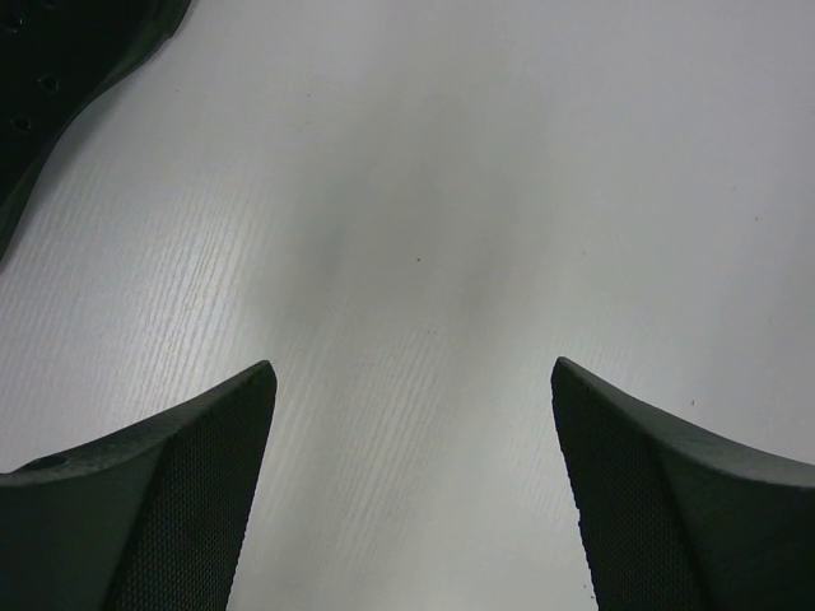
[request] Would the gripper still be short of the black shoe @ [66, 50] after advancing 3 in in the direction it points?
[reply] yes
[request] State the lateral offset of the black shoe @ [66, 50] with respect to the gripper tips. Reply in plain English.
[reply] In the left-right direction, the black shoe @ [66, 50] is displaced from the claw by 5.4 in to the left.
